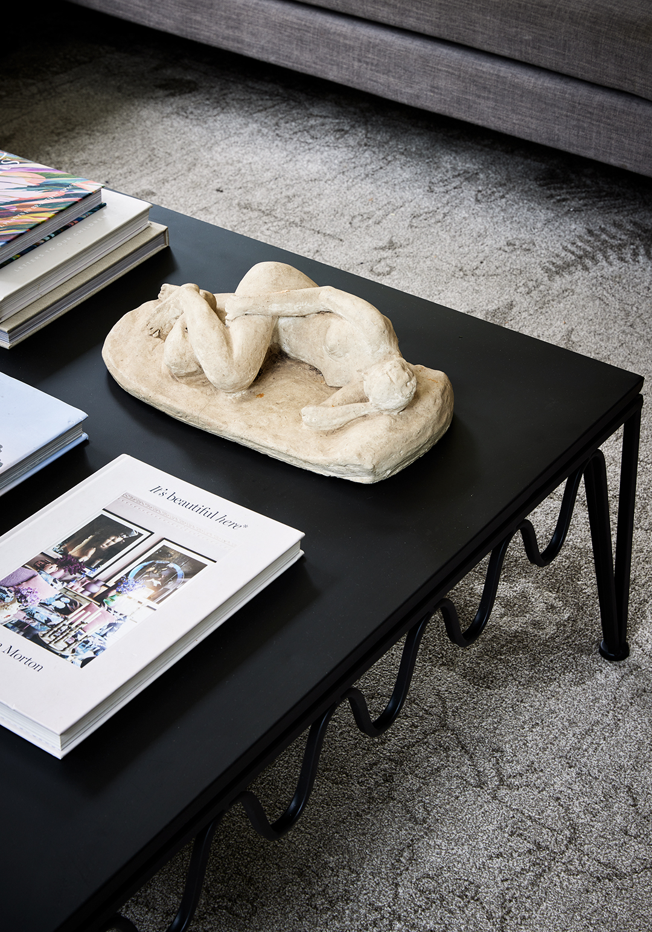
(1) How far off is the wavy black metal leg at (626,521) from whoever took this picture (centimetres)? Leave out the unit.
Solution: 165.3
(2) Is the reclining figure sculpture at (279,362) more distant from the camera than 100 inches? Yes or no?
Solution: no
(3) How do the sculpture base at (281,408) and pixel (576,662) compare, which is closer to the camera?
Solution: sculpture base at (281,408)
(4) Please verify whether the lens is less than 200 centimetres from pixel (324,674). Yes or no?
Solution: yes
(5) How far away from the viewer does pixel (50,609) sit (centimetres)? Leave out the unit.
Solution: 128.2
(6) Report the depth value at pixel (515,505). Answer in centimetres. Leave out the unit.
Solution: 142.0
